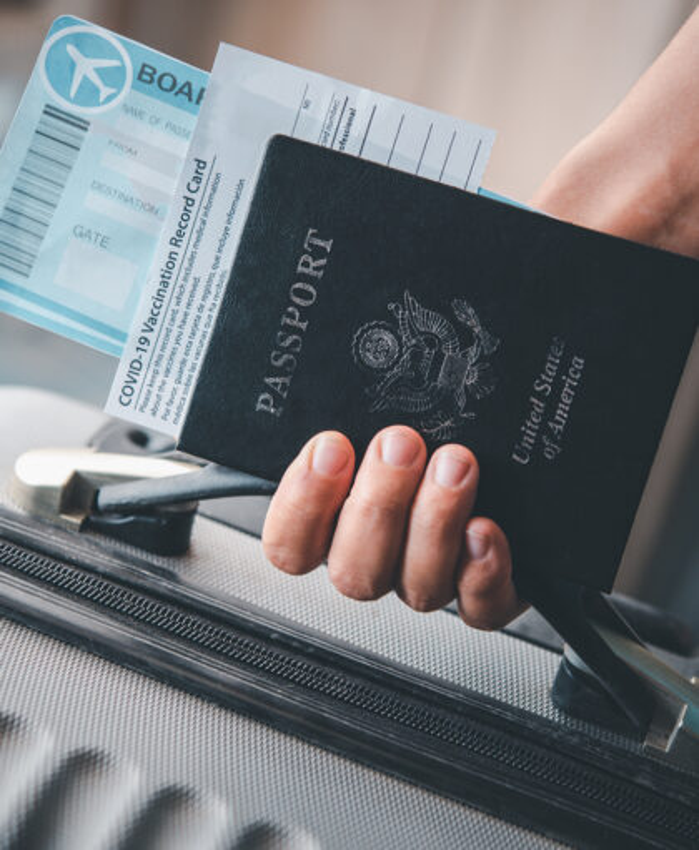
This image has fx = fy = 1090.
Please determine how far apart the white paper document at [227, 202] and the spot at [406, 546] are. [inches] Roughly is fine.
4 in
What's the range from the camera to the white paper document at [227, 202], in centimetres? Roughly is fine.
29 cm
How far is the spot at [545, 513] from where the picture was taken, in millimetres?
275 mm
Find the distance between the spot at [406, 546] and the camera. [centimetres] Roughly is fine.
30 cm
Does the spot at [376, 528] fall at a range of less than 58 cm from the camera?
Yes
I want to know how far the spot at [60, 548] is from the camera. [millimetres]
309 mm
